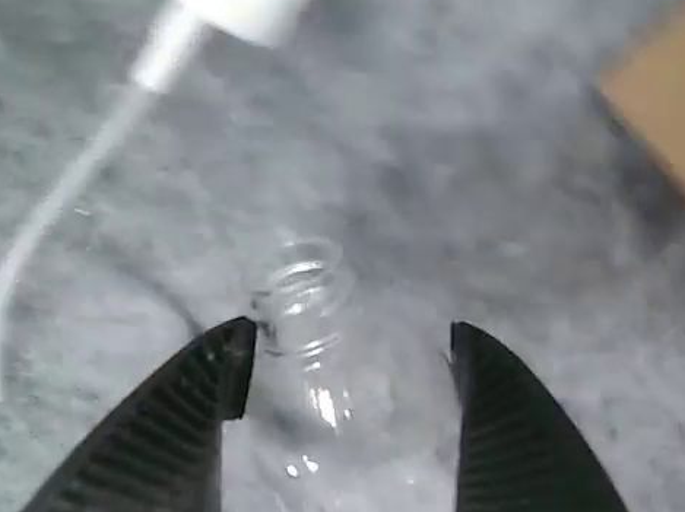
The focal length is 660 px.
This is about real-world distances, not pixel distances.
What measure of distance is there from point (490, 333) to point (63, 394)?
0.096 meters

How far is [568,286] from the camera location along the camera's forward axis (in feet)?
0.428

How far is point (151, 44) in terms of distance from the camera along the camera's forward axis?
0.356 feet

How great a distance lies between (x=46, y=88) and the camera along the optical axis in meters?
0.113

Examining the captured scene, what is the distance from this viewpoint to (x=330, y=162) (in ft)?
0.389

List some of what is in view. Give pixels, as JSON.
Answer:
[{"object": "clear bottle", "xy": [303, 308]}]

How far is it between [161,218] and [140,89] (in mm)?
25

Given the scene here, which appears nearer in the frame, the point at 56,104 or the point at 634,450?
the point at 56,104

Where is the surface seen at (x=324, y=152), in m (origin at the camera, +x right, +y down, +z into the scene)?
(-0.003, -0.019, 0.118)

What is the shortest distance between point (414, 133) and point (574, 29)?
0.031m

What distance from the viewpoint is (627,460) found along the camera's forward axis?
0.519 feet

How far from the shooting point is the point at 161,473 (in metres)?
0.090

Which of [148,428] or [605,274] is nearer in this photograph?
[148,428]

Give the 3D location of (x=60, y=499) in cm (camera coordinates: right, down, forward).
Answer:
(-3.5, 3.0, 8.3)

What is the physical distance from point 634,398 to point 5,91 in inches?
5.54

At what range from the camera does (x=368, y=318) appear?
137 mm

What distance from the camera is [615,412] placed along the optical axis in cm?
14.9

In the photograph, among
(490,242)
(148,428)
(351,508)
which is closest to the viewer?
(148,428)
